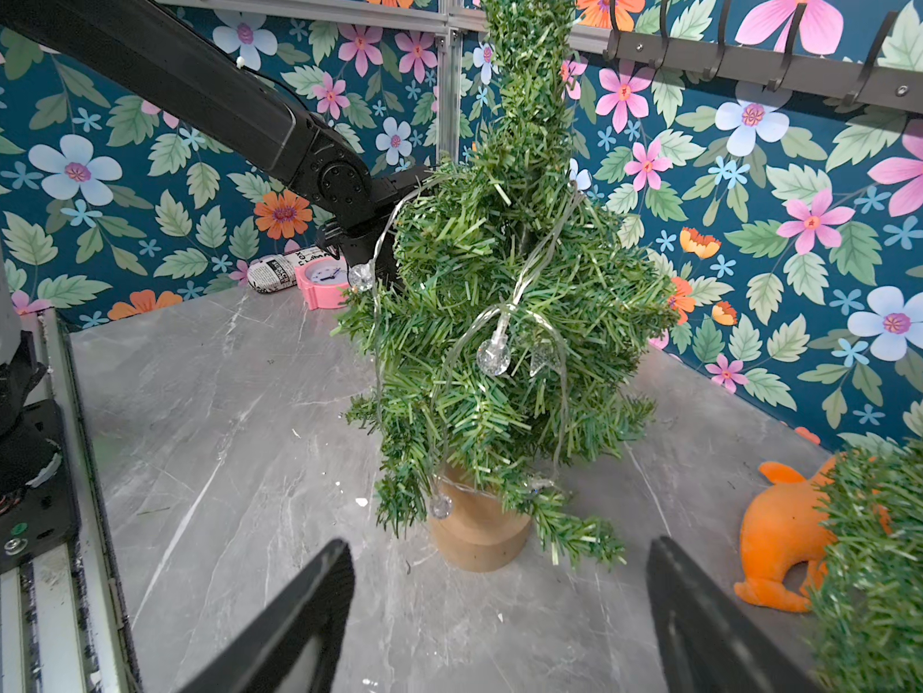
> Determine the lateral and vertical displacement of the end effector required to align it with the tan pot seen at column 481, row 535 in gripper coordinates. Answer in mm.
Left: 10 mm, then down: 218 mm
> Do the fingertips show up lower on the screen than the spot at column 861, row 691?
No
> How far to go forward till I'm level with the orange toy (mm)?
198 mm
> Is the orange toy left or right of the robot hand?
Right
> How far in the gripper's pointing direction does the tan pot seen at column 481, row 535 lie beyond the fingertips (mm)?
176 mm
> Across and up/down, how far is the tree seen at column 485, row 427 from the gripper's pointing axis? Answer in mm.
Left: 3 mm, then down: 40 mm
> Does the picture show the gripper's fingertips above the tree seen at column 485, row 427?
No
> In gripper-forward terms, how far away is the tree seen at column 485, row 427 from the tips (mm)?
97 mm
